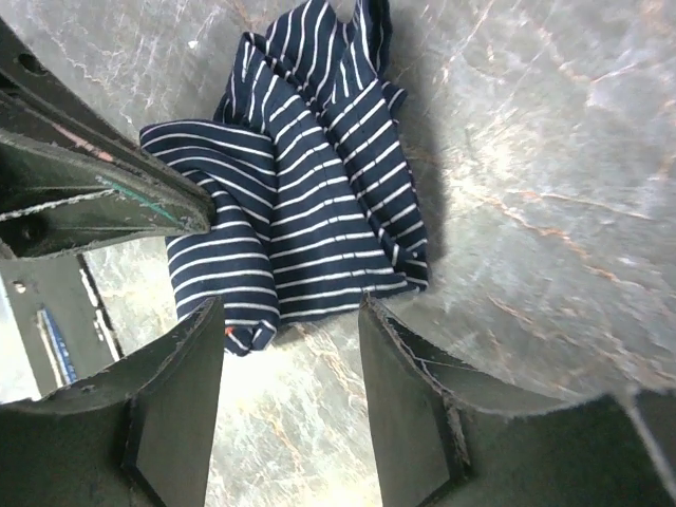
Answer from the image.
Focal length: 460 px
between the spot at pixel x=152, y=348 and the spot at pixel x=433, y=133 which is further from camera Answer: the spot at pixel x=433, y=133
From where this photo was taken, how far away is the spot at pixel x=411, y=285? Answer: 15.7 cm
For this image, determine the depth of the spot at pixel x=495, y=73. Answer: 14.7 cm
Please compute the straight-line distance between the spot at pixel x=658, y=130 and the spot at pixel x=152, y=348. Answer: 13.7 cm
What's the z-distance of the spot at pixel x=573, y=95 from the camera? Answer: 13.6 cm
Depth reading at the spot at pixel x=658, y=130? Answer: 12.6 cm
